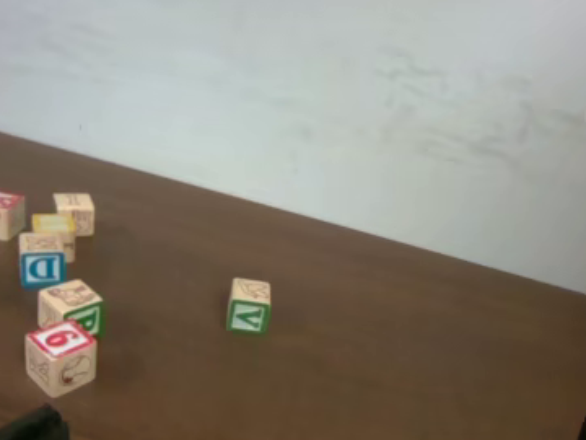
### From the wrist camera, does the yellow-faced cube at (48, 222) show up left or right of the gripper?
Left.

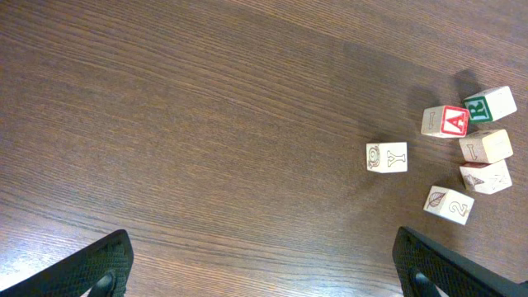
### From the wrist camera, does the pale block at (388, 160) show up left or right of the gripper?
Right.

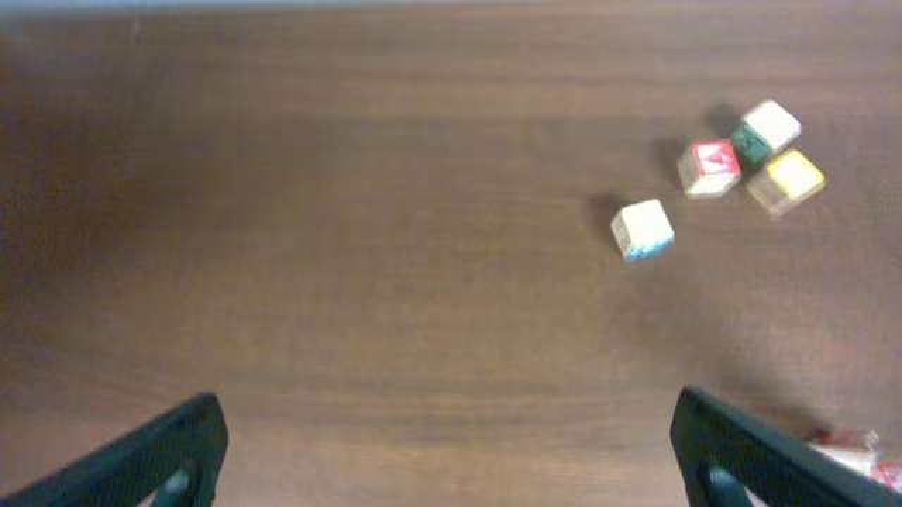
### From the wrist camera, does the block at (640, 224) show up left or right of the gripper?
Right.

